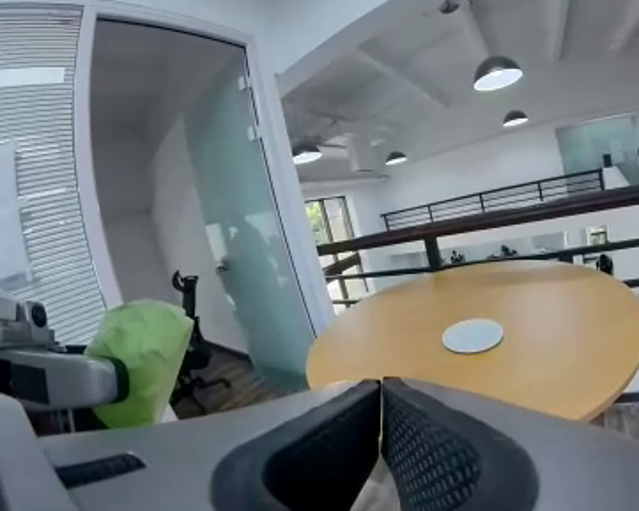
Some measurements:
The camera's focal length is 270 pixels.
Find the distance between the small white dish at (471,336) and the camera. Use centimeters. Its depth is about 57.7 cm.
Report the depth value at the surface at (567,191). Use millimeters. Depth: 4422 mm.
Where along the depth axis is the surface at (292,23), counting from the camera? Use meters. It's 1.452 m away.
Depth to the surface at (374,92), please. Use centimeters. It's about 475.2 cm away.
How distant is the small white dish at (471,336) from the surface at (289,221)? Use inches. My estimate is 48.3 in.
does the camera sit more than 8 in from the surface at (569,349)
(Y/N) Y
